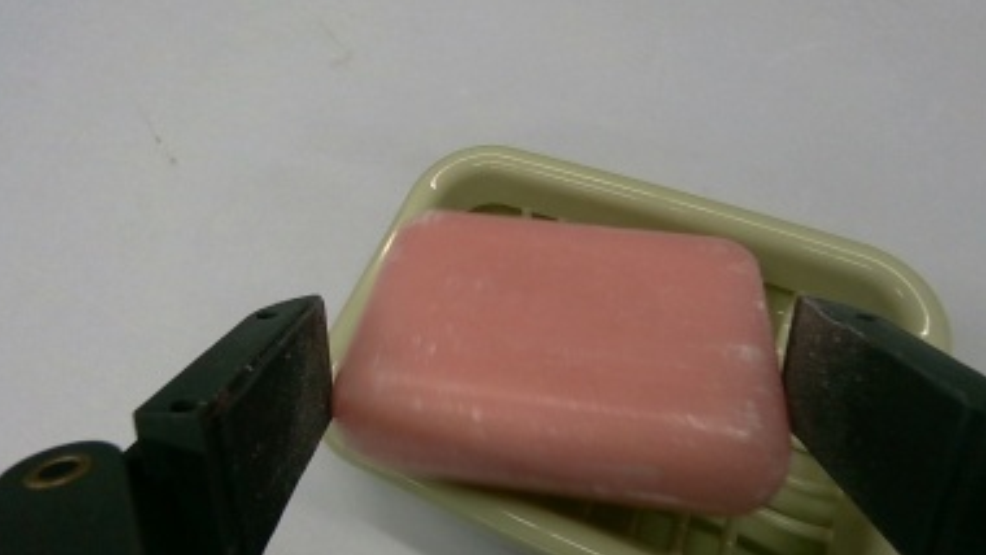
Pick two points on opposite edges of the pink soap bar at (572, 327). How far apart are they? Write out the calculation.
Actual size: about 4.7 cm
Edges: (553, 492), (584, 227)
Apparent size = sqrt((584 - 553)^2 + (492 - 227)^2) = 267 px
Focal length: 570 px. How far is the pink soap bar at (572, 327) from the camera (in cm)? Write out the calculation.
Distance from the camera = focal length * actual size / apparent size = 570 * 4.7 / 267 = 10.0 cm
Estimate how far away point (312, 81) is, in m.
0.207
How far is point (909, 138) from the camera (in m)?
0.167
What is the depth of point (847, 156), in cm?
16.7
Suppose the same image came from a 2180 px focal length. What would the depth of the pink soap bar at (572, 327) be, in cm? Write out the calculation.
Distance from the camera = focal length * actual size / apparent size = 2180 * 4.7 / 267 = 38.4 cm
